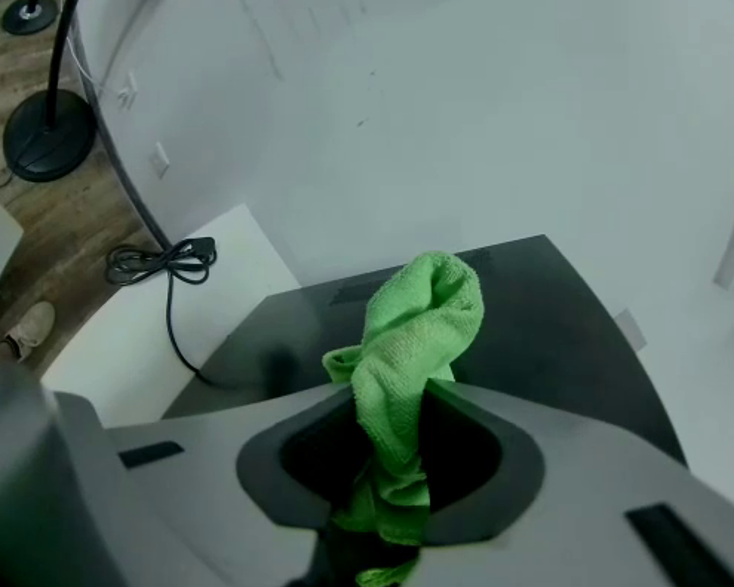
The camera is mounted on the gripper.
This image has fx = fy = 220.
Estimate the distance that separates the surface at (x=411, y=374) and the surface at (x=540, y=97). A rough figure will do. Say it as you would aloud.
Forty-eight centimetres

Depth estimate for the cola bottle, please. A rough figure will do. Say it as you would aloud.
Not in view

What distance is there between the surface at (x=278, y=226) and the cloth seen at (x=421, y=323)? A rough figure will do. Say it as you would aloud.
Fifty-seven centimetres

